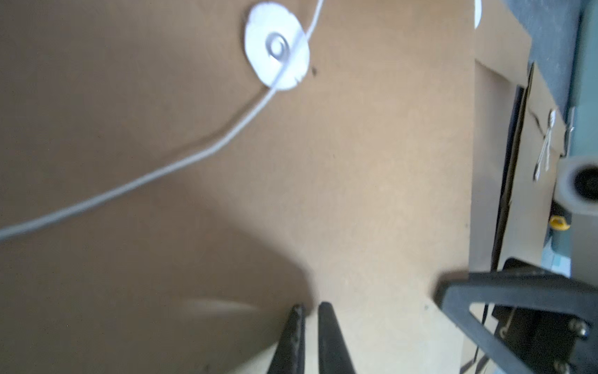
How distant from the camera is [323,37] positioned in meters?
0.088

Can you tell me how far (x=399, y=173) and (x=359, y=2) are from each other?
73 mm

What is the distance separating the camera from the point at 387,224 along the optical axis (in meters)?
0.117

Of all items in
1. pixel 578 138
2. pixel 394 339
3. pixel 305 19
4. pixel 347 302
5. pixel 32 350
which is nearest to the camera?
pixel 32 350

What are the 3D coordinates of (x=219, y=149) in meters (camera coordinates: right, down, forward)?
(-0.024, -0.011, 0.073)

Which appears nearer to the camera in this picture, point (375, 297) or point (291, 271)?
point (291, 271)

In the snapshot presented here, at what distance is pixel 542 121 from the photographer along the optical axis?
0.884 feet

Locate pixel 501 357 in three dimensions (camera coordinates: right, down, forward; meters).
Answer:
(0.109, 0.086, 0.121)

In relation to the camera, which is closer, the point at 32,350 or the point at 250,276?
the point at 32,350

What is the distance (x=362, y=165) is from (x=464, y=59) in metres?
0.101

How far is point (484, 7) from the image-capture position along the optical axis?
15.9cm

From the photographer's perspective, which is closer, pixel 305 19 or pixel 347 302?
pixel 305 19

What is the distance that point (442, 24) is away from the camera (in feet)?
0.403

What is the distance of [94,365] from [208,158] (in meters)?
0.058

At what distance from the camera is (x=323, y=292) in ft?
0.337

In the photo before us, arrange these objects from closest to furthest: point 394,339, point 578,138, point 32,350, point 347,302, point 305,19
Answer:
point 32,350, point 305,19, point 347,302, point 394,339, point 578,138

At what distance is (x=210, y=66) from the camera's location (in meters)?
0.069

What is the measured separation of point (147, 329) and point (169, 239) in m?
0.025

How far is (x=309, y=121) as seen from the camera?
0.089 meters

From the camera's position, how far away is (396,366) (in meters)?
0.137

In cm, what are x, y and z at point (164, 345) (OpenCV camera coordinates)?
(-4.0, 4.4, 7.2)

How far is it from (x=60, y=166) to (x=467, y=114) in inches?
7.43

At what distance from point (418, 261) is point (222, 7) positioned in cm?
14.4
